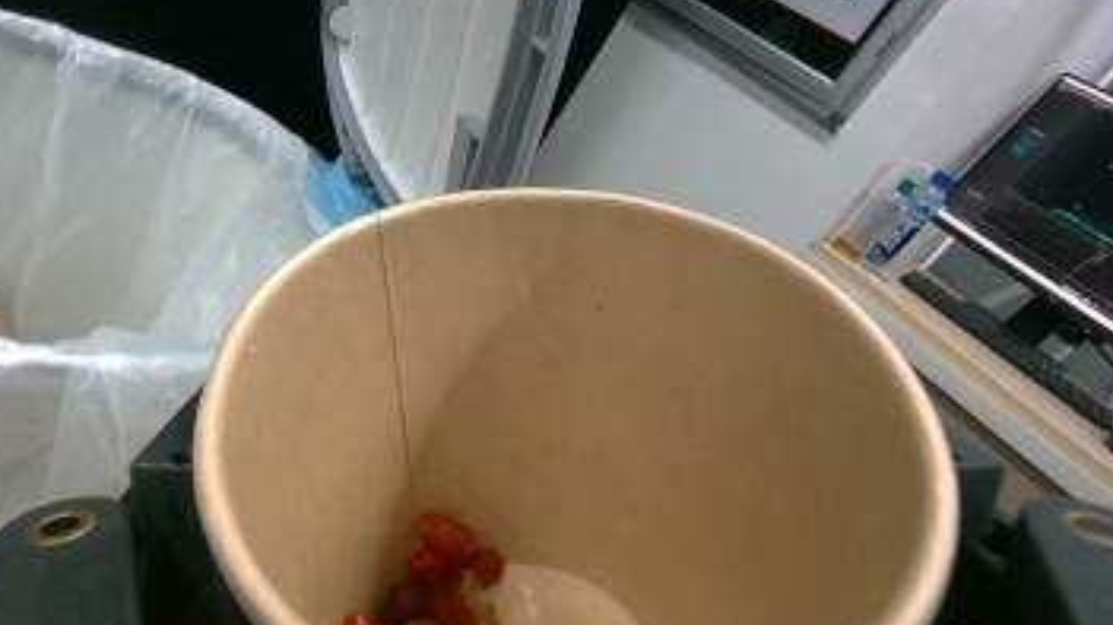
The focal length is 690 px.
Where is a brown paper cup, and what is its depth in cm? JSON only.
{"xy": [575, 445], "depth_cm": 13.2}
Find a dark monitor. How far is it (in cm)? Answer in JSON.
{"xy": [1051, 179], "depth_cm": 143.4}
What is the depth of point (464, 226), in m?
0.101
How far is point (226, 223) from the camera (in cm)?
27.0
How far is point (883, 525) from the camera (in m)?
0.070
